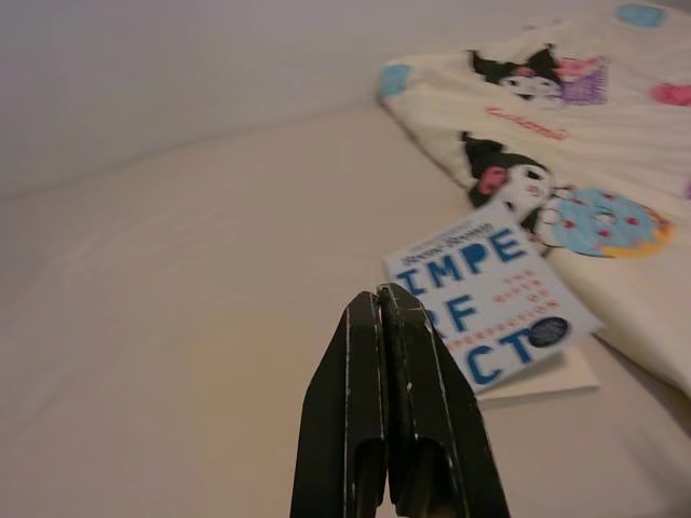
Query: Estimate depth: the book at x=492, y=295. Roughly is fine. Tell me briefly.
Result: The book at x=492, y=295 lies at roughly 40 centimeters from the camera.
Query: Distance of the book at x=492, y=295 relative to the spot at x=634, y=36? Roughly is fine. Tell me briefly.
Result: Going straight from the spot at x=634, y=36 to the book at x=492, y=295 covers 80 centimeters.
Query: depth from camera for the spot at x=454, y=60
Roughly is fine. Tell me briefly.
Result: The range from the camera to the spot at x=454, y=60 is 86 centimeters.
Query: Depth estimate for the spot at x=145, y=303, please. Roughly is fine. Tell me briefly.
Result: In camera coordinates, the spot at x=145, y=303 has a depth of 51 centimeters.
